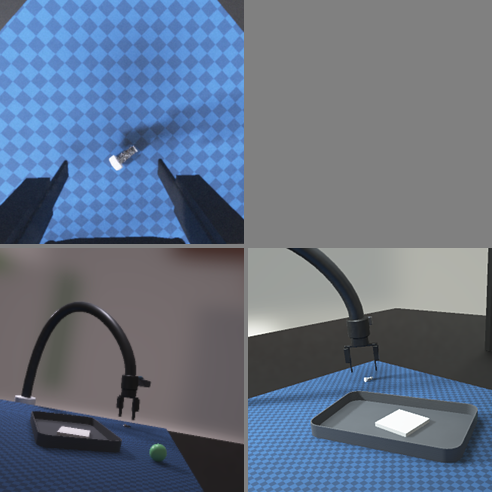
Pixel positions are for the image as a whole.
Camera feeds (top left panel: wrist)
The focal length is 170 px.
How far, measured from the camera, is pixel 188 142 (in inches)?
6.58

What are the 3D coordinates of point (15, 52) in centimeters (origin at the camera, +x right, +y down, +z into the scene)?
(-9.2, -6.0, 13.8)

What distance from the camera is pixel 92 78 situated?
5.84 inches

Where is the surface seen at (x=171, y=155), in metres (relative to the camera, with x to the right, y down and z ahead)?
(0.047, 0.033, 0.167)

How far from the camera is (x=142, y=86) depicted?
0.154 metres

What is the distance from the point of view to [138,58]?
0.150 m

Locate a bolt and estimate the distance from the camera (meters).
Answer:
(122,157), 0.152 meters

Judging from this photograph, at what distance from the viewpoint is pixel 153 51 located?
0.494 ft

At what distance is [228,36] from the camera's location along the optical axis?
0.513 feet

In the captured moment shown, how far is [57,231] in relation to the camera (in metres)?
0.166

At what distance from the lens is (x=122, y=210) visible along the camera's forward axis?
170 millimetres
